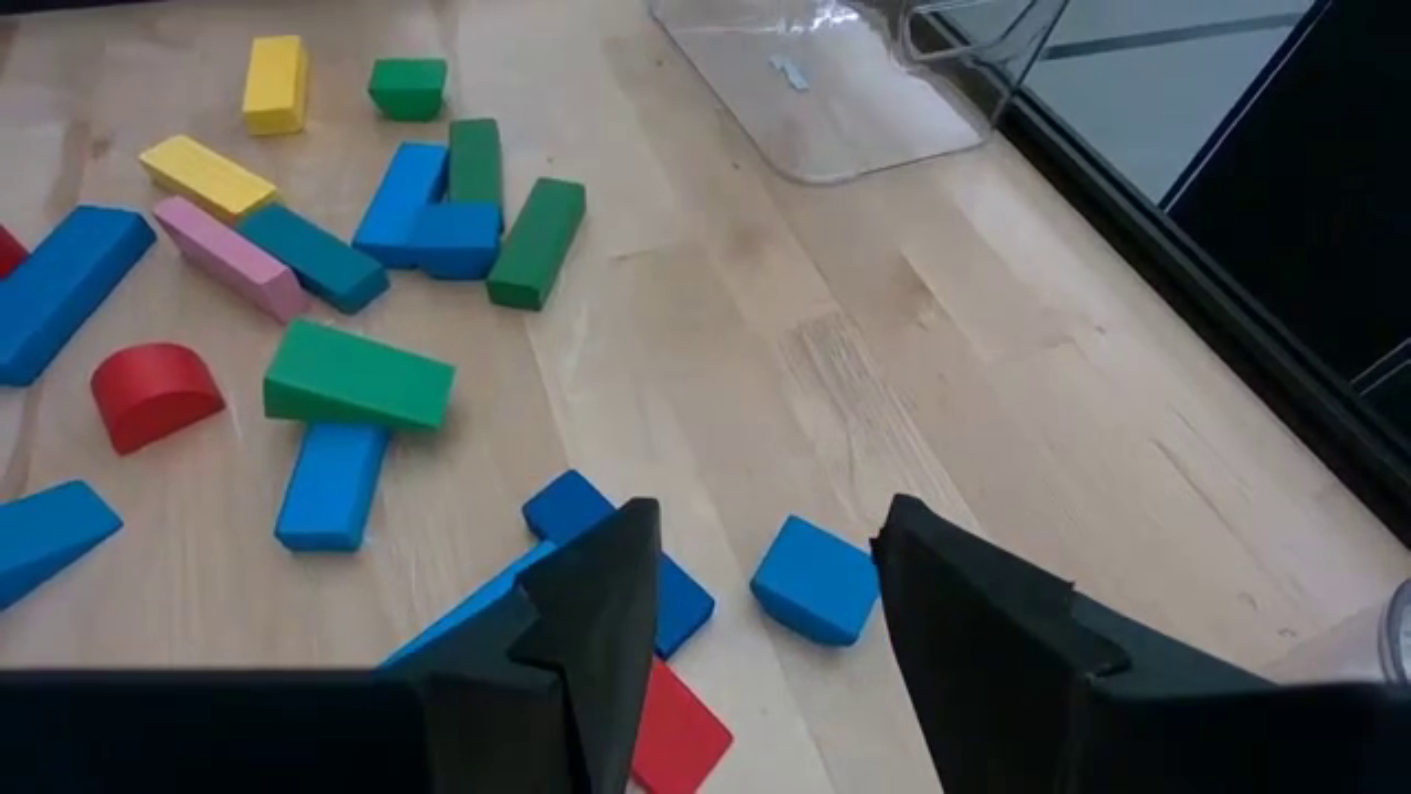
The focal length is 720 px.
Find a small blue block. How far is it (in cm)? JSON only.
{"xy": [816, 578], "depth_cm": 23.5}
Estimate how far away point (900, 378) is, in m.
0.313
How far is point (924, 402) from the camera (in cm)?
30.7
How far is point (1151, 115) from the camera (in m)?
2.135
